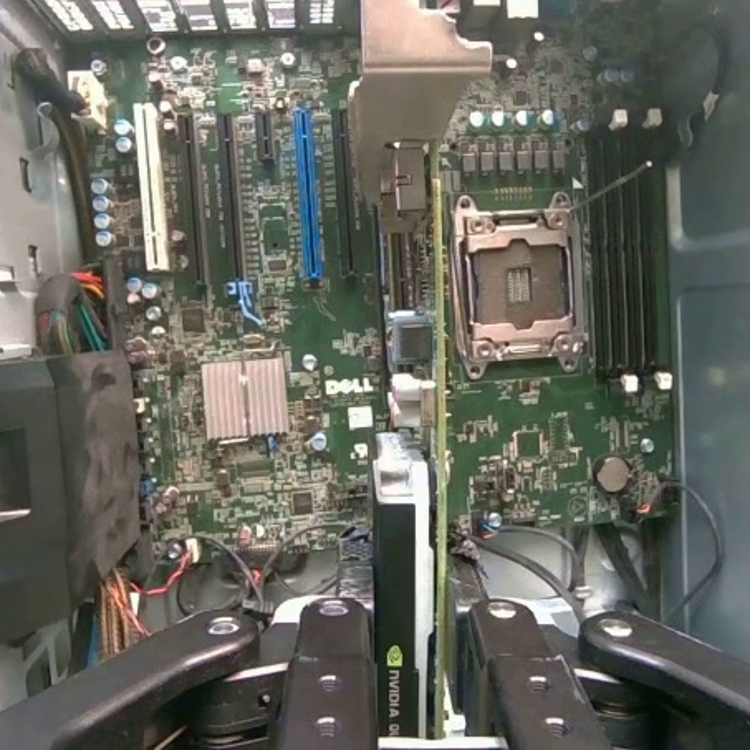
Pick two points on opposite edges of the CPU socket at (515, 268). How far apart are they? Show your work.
Real size: about 8.3 cm
Opposite edges: (512, 211), (522, 358)
Size in pixels = sqrt((522 - 512)^2 + (358 - 211)^2) = 147 px
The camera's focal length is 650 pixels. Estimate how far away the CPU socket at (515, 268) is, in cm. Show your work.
Distance = focal length * real size / size in pixels = 650 * 8.3 / 147 = 36.7 cm
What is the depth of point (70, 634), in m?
0.30
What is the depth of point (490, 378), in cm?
37.4
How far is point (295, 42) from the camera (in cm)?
35.3
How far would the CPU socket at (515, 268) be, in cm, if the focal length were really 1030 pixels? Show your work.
Distance = focal length * real size / size in pixels = 1030 * 8.3 / 147 = 58.2 cm
